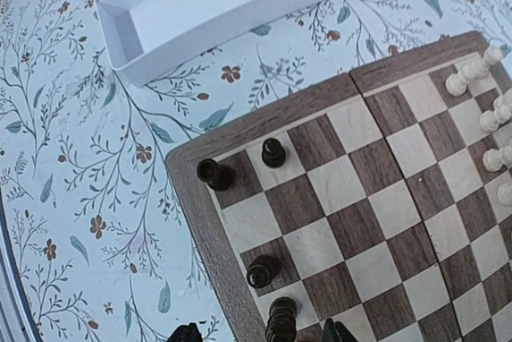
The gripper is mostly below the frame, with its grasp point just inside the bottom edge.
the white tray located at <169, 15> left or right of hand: left
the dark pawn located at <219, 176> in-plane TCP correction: left 2.2 centimeters; up 1.5 centimeters
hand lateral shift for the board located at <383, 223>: right 8.1 centimeters
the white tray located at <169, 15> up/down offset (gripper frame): up 12.2 centimeters
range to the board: 18.1 centimeters
